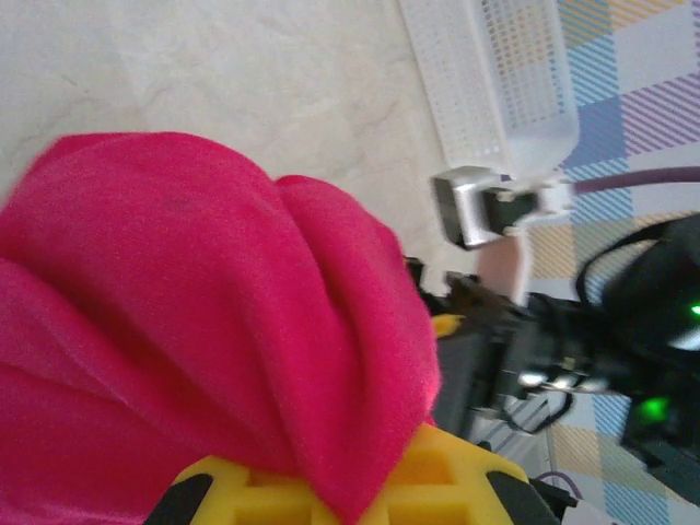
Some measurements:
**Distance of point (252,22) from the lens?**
38.7cm

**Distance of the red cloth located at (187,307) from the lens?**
7.5cm

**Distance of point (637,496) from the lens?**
67.7cm

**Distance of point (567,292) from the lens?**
70.6cm

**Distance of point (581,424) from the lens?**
72.4cm

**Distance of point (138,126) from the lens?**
31.5cm

